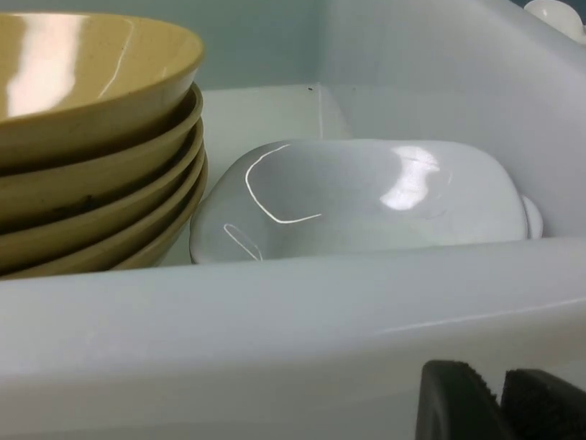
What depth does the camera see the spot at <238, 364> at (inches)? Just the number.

4.8

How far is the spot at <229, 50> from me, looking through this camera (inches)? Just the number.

22.7

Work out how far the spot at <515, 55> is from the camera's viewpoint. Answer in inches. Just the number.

10.8

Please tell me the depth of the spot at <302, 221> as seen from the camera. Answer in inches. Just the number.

11.7

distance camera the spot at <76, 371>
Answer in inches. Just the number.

4.7

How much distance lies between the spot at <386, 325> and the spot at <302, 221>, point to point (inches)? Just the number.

6.8

